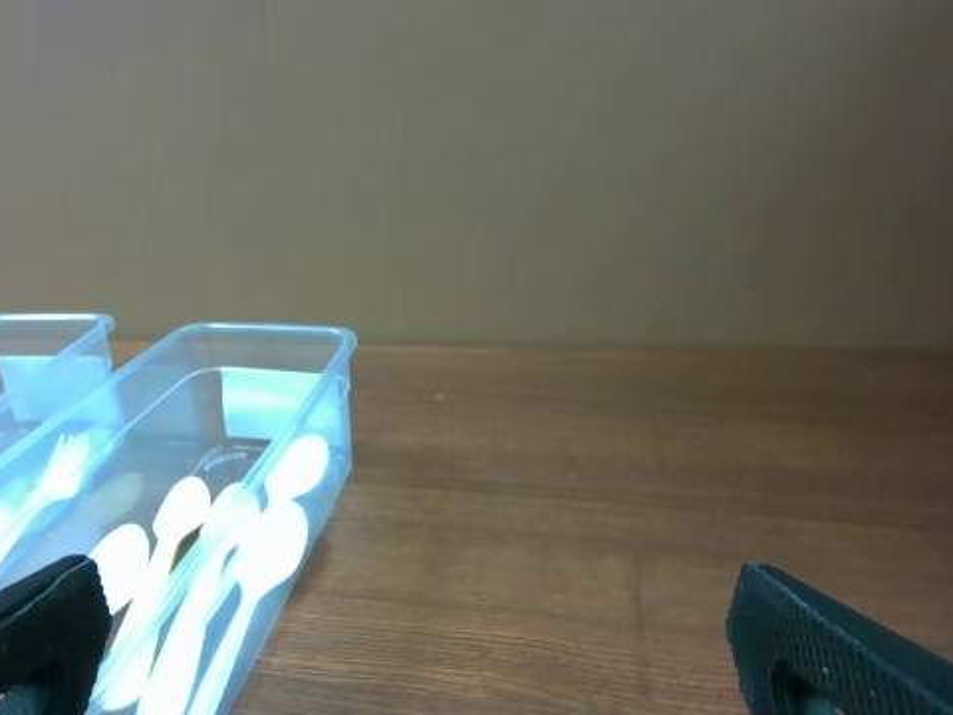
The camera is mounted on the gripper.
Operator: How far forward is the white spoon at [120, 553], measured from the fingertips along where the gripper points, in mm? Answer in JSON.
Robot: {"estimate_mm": 208}
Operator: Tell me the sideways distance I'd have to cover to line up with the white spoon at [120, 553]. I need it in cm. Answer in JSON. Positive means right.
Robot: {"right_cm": -16.8}
